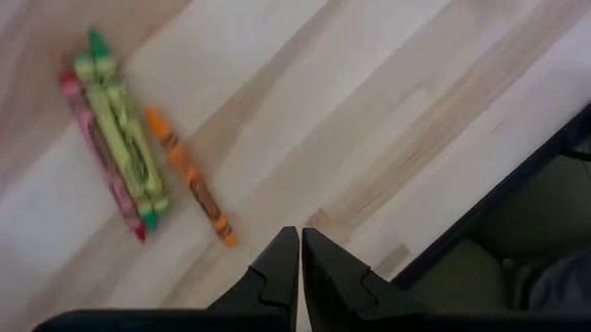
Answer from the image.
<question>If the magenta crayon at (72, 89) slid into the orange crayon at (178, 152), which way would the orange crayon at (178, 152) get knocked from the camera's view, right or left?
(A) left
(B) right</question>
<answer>B</answer>
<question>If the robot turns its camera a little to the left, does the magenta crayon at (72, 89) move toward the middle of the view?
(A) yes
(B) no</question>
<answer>A</answer>
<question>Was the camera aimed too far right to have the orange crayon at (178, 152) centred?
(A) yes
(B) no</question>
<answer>A</answer>
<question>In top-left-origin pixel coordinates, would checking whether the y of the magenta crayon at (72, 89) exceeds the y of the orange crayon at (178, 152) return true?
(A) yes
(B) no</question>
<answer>B</answer>
